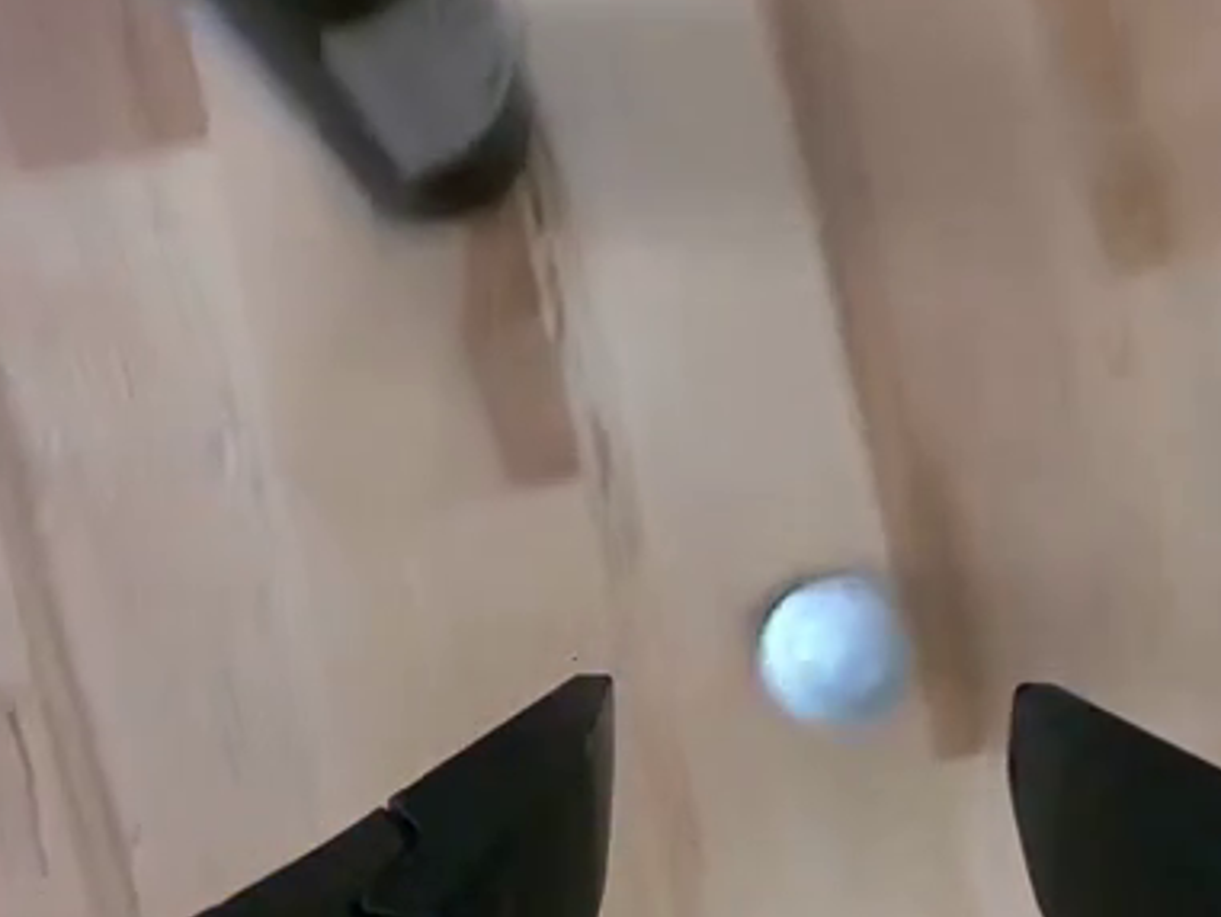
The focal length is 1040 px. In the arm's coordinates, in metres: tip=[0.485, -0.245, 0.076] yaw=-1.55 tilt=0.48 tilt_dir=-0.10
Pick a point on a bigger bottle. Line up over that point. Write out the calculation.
Bigger bottle: at (386, 43)
Going straight down, the gripper lands at: (785, 720)
Offset right in the image ≈ -0.048 m
Offset up in the image ≈ 0.071 m
Image right, in the arm's axes = (cos(yaw), sin(yaw)) = (cos(-1.55), sin(-1.55)) = (0.021, -1.000)
Image up, in the arm's axes = (-sin(yaw), cos(yaw)) = (1.000, 0.021)
Move = offset right × image right + offset up × image up = -0.048 × (0.021, -1.000) + 0.071 × (1.000, 0.021) = (0.070, 0.049) m
Goal = tip + move = (0.485, -0.245) + (0.070, 0.049) = (0.555, -0.196) m
Length of the move = √(0.070² + 0.049²) = 0.085 m
Lined up before the move (within 0.02 m)? 0.085 ≥ 0.02, so no
